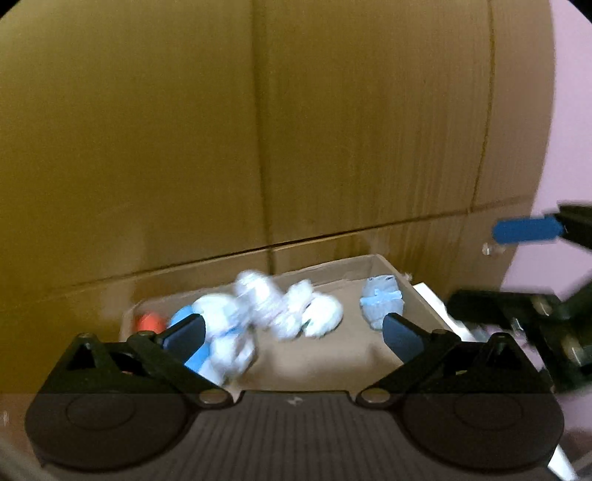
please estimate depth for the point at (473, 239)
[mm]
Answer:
Around 413 millimeters.
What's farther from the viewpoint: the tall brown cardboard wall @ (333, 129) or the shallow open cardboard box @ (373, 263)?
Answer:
The shallow open cardboard box, by depth.
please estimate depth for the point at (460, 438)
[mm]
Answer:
38 millimeters or so.
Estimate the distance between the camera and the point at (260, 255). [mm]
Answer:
It's about 281 millimeters away.
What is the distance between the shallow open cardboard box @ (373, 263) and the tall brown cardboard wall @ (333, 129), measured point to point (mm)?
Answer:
~159 millimeters
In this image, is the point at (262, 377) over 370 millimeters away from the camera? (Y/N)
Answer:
N
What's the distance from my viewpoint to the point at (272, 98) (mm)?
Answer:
I'd say 213 millimeters.
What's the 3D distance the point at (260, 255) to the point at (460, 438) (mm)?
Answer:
Just about 254 millimeters.
